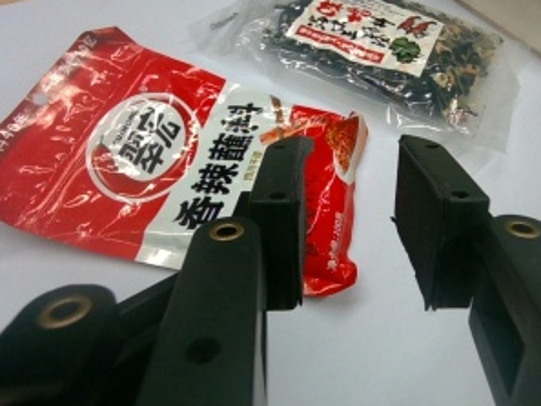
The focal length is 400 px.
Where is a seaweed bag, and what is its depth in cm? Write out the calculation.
Pixel: (370, 42)
Edges: (241, 0), (511, 105)
Apparent size = √((511 - 241)² + (105 - 0)²) = 290 px
Actual size ≈ 27.0 cm
Depth = focal length · actual size / apparent size = 400 · 27.0 / 290 = 37.2 cm
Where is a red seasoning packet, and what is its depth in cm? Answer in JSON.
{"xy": [137, 155], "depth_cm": 25.1}
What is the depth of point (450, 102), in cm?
31.3
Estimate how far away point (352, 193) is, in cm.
25.9
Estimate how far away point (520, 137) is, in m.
0.329
